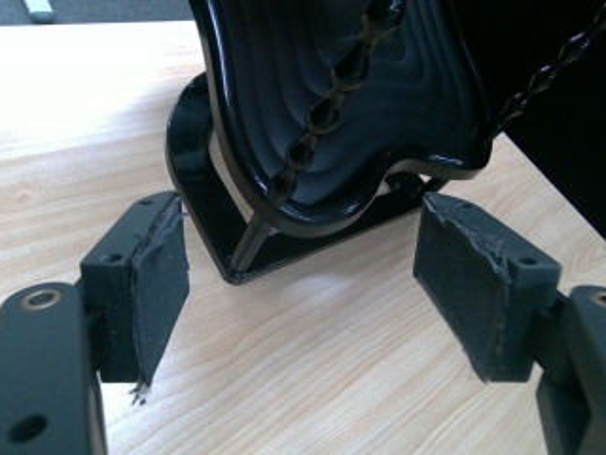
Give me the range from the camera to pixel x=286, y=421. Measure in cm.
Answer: Approximately 29.5 cm.
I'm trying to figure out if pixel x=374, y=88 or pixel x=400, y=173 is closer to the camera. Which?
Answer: Pixel x=374, y=88.
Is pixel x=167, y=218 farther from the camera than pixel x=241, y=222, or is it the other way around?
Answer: Pixel x=241, y=222.
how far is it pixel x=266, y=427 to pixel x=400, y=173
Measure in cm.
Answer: Approximately 30.6 cm.
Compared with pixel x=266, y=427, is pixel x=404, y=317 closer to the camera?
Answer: No.
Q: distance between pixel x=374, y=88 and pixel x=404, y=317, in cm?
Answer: Approximately 20.5 cm.
